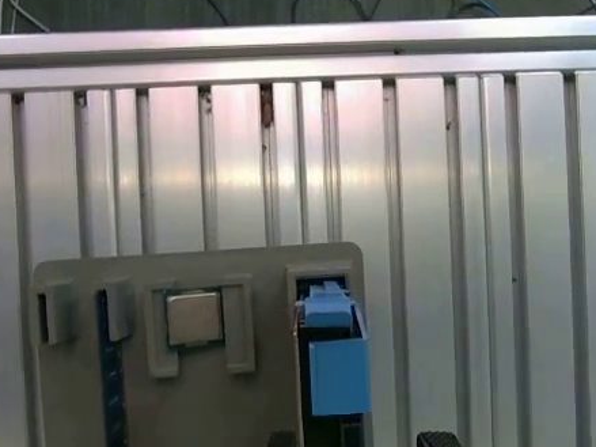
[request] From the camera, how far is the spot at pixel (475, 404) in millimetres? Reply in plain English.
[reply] 343 mm from the camera.
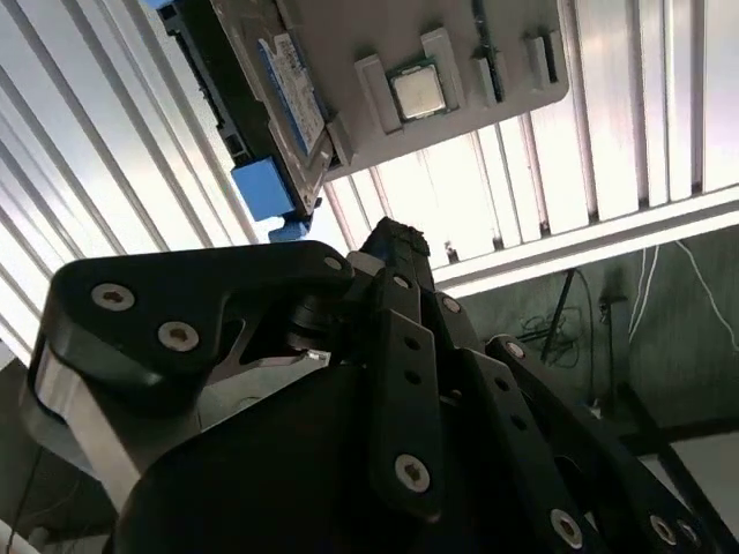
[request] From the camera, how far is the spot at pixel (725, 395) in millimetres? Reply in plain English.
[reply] 1573 mm from the camera.
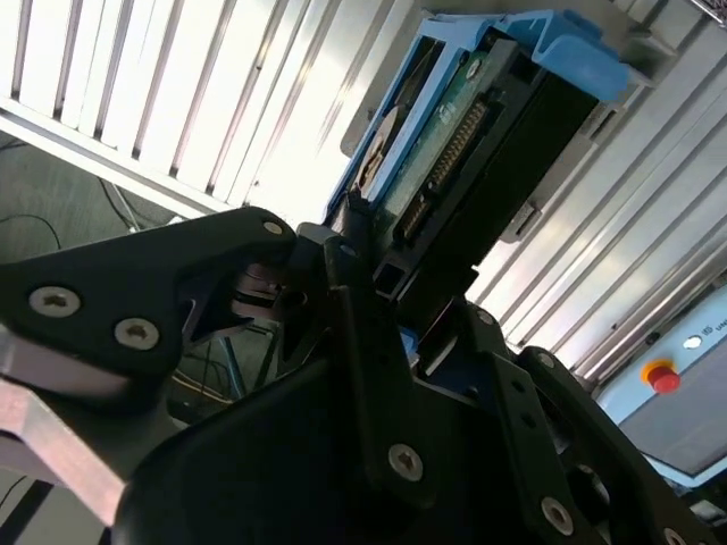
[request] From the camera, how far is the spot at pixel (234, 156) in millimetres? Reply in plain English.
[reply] 452 mm from the camera.
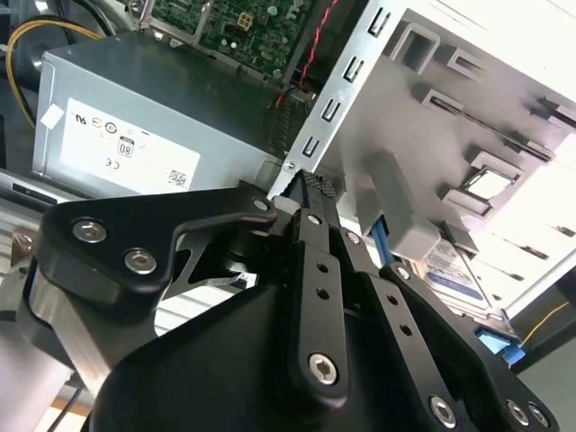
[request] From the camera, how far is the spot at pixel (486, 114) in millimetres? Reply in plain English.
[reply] 340 mm from the camera.
